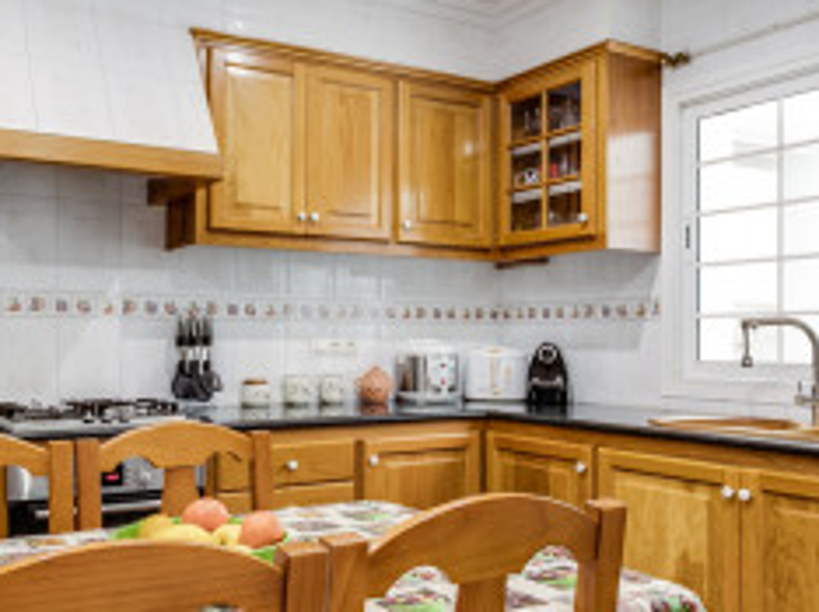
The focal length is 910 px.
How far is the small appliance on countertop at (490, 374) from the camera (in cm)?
374.4
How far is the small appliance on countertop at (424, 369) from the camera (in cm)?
364.5
